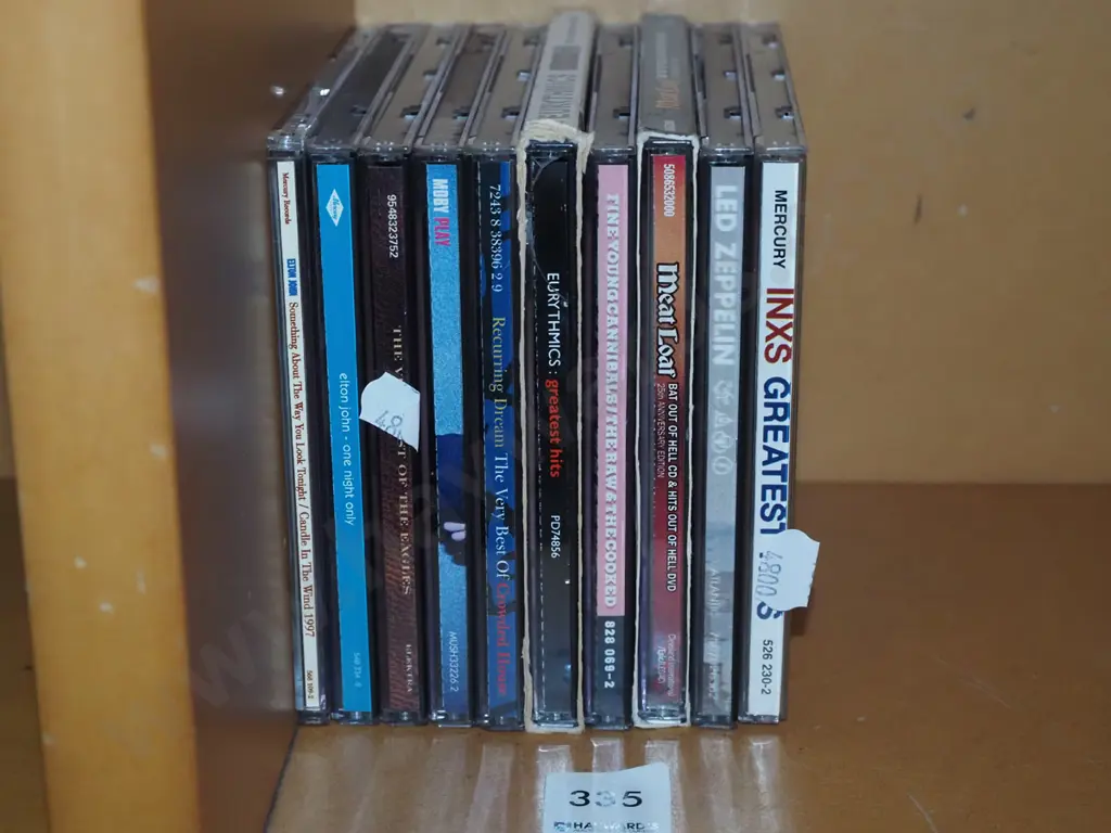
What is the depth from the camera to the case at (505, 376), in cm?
49.4
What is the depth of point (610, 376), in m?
0.488
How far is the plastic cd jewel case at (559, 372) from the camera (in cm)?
49.3
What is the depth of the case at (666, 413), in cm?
49.5
